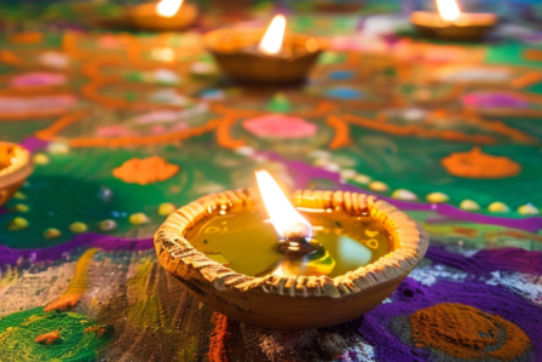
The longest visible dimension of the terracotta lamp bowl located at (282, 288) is 7 cm.
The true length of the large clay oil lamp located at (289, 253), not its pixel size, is 8 cm.
